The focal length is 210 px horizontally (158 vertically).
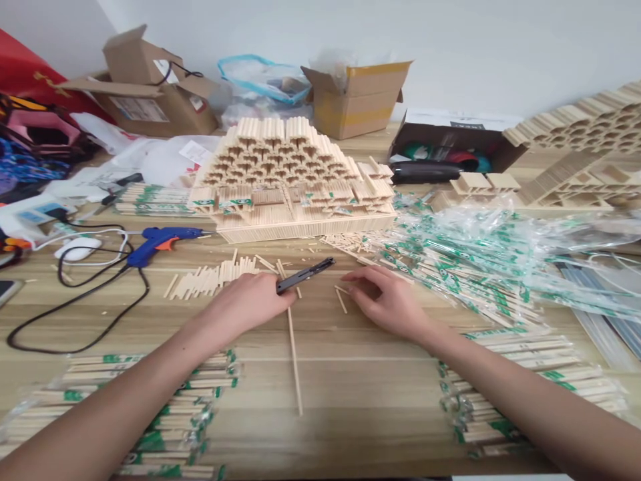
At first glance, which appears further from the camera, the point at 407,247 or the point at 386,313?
the point at 407,247

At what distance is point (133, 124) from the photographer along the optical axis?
70.0 cm

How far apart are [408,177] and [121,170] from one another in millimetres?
810

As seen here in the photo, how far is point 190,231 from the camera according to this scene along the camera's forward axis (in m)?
0.43

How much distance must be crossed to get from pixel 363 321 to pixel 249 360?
17.4cm

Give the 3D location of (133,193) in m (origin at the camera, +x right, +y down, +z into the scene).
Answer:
(-0.414, -0.140, 0.482)

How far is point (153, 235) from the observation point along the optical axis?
41.6 centimetres

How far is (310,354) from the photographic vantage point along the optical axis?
0.29 m

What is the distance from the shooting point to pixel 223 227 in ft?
1.25

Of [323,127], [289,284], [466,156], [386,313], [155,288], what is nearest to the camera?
[386,313]

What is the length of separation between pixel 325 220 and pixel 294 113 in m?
0.65

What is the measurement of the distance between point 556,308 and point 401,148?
0.63 meters

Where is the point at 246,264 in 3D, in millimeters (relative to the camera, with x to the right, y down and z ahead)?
(-134, 58, 394)

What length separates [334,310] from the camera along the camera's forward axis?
1.105 feet

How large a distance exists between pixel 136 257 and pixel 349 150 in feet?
2.27

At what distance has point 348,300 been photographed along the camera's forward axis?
35.1 cm

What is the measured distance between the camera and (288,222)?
1.273ft

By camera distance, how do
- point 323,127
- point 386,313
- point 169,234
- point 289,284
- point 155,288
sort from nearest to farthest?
1. point 386,313
2. point 289,284
3. point 155,288
4. point 169,234
5. point 323,127

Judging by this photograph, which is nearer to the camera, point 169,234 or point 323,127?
point 169,234

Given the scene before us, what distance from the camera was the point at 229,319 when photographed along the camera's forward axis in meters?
0.24

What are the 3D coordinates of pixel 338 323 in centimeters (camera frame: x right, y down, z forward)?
(2.8, 16.7, 32.4)

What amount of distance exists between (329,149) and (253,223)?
215 mm

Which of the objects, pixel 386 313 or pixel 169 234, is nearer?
pixel 386 313
